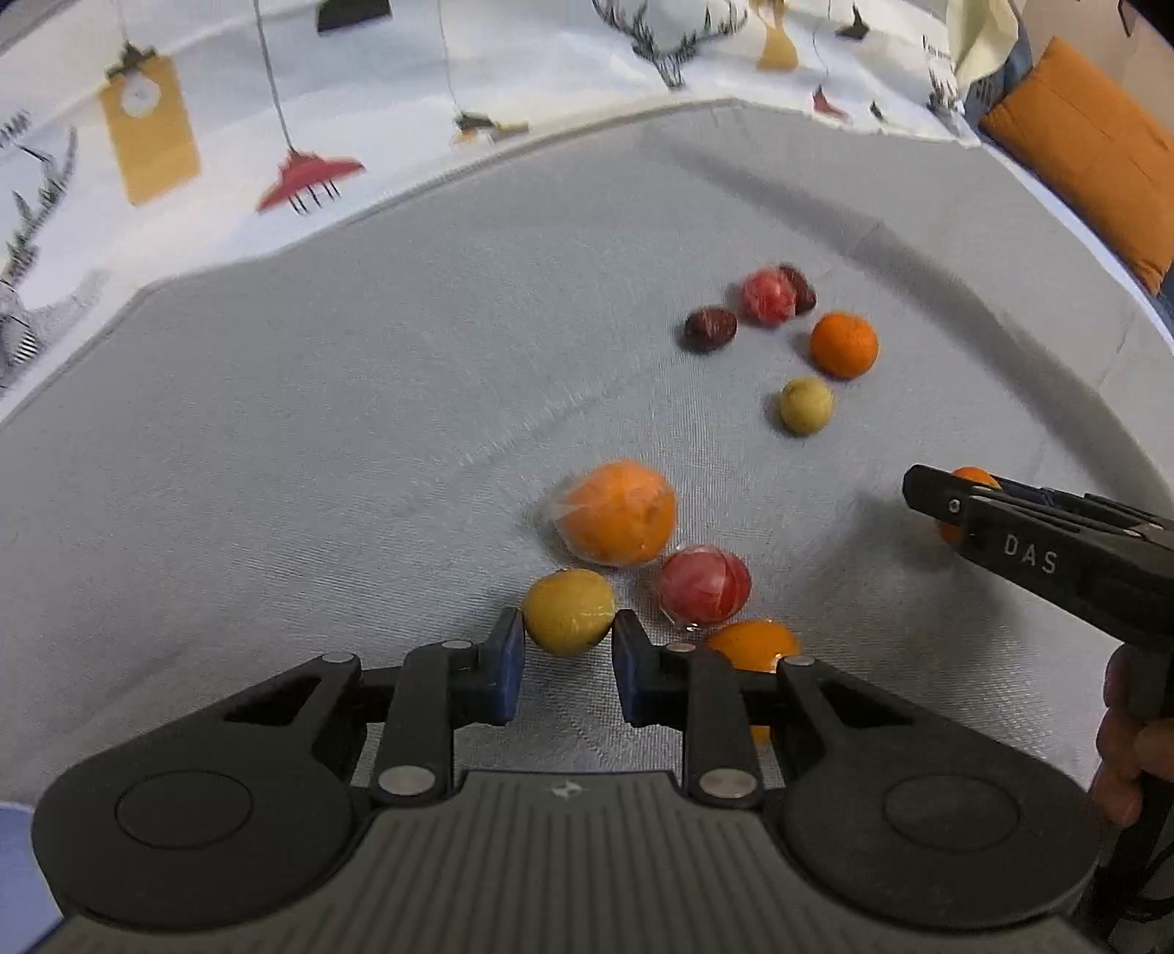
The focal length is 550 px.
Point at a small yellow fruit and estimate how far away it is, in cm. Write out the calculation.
Position in the image: (569, 613)
Edges: (554, 572), (587, 650)
Size in the image = √((587 − 554)² + (650 − 572)²) = 85 px
Physical size ≈ 2.3 cm
Distance = focal length × physical size / size in the image = 550 × 2.3 / 85 = 14.9 cm
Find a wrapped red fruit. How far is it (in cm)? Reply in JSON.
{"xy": [704, 586], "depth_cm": 17.1}
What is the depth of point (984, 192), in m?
0.463
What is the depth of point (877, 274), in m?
0.300
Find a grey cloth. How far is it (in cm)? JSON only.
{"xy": [293, 440], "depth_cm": 20.3}
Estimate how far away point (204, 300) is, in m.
0.235
